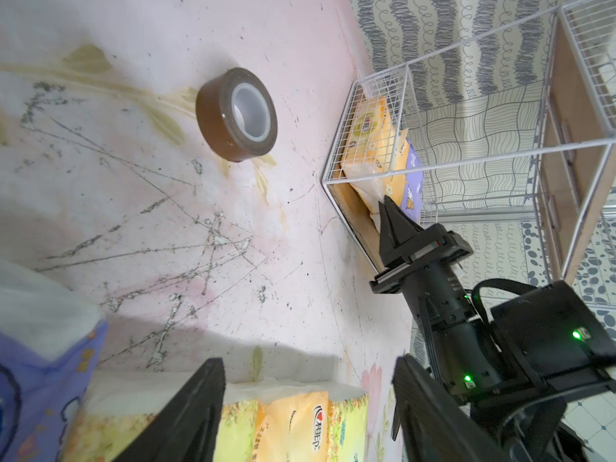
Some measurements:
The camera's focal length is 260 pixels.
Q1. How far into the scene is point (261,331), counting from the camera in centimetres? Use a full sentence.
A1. Point (261,331) lies at roughly 22.6 centimeters from the camera.

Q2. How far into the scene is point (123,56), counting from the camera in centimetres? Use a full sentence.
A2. Point (123,56) lies at roughly 14.2 centimeters from the camera.

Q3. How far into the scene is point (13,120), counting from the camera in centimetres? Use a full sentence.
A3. Point (13,120) lies at roughly 10.8 centimeters from the camera.

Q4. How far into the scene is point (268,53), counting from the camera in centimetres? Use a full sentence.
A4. Point (268,53) lies at roughly 24.1 centimeters from the camera.

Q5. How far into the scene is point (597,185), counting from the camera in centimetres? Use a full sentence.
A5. Point (597,185) lies at roughly 21.1 centimeters from the camera.

